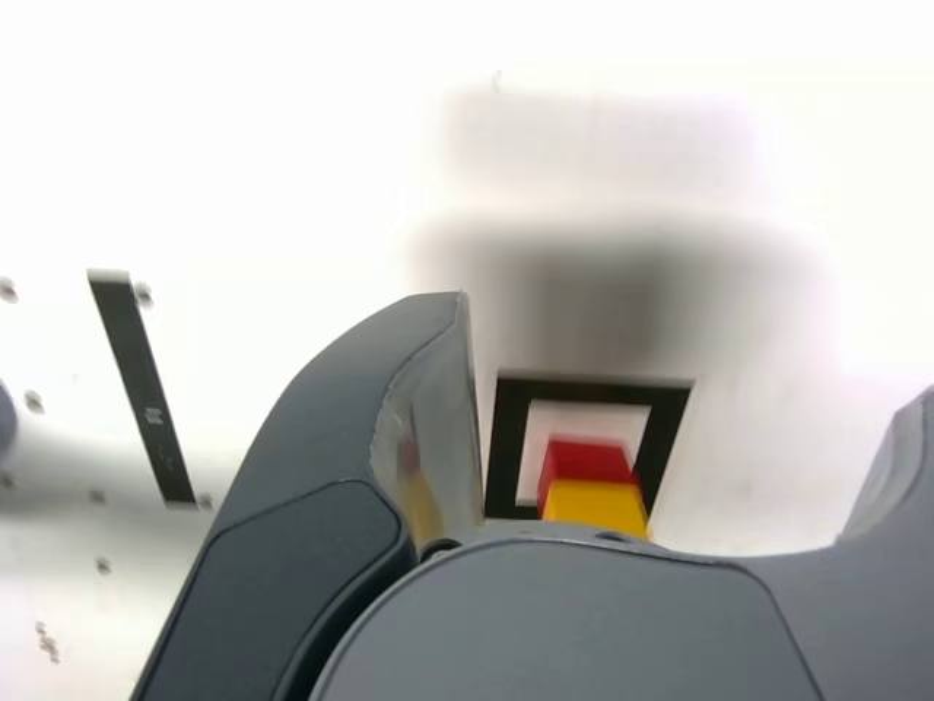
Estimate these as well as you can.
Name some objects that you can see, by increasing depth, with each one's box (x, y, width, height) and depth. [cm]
yellow block: [543, 479, 105, 60]; 26.2 cm
red block: [537, 437, 101, 79]; 29.3 cm

